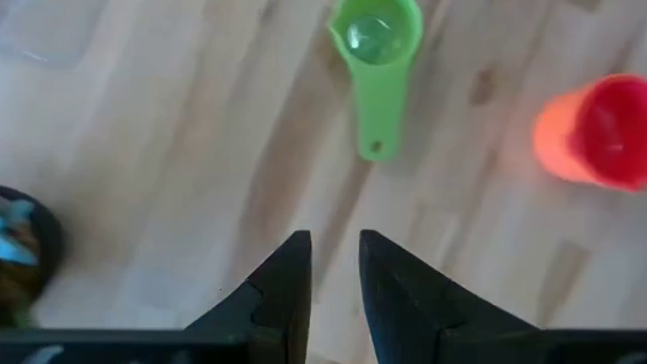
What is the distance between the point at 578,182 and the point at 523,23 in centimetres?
14.7

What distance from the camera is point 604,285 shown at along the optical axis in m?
0.369

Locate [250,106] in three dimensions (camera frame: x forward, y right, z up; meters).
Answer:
(0.320, -0.060, 0.061)

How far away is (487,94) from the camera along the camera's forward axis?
34.8 cm

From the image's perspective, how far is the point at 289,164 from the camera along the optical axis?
32.6 cm

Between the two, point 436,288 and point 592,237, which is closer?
point 436,288

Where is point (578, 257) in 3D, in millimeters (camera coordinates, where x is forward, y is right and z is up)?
(364, 226, -67)

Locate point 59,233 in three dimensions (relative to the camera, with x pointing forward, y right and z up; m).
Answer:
(0.293, -0.202, -0.039)

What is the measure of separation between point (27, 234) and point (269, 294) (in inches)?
9.62

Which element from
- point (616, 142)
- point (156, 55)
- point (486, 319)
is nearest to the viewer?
point (486, 319)

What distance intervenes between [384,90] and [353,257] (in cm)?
13.8

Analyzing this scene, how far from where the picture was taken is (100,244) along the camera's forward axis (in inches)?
12.10

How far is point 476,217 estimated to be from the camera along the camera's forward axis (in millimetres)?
350

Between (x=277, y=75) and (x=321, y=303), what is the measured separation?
0.628ft

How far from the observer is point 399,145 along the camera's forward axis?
13.32 inches

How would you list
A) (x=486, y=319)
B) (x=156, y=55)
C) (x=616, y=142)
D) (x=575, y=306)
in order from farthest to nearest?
(x=575, y=306)
(x=616, y=142)
(x=156, y=55)
(x=486, y=319)

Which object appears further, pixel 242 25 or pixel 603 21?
pixel 603 21

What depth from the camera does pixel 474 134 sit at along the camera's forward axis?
347 mm

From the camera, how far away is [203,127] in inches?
12.42

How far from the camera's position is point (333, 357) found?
33.7 centimetres

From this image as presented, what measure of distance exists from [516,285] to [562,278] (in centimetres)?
4.4

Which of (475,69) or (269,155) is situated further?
(475,69)

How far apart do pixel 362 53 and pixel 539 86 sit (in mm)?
160
